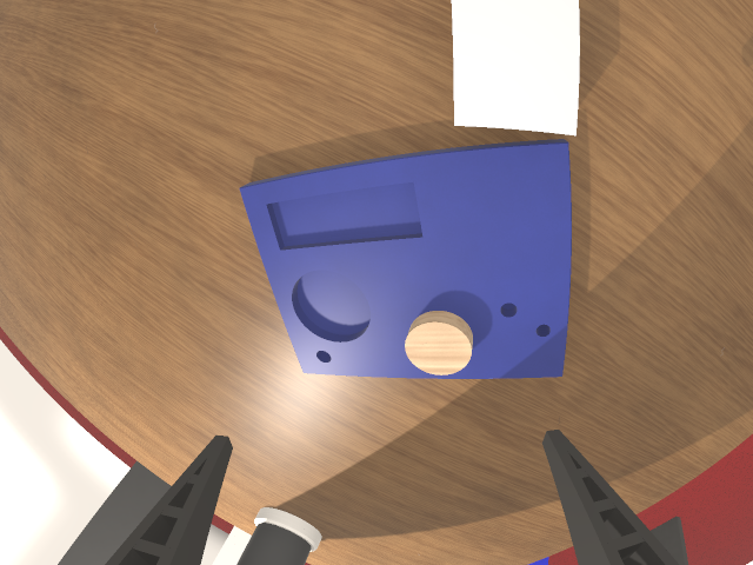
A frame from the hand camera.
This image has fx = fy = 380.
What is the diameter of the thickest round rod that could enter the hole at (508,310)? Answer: 0.8 cm
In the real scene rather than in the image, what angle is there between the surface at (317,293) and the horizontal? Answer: 0°
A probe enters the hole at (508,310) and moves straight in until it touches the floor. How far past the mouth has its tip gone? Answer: 0.7 cm
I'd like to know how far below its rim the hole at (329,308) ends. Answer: 0.7 cm
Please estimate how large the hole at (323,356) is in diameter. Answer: 1.0 cm
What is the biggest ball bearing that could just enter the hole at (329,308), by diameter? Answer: 4.7 cm
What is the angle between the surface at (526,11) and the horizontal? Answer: 0°
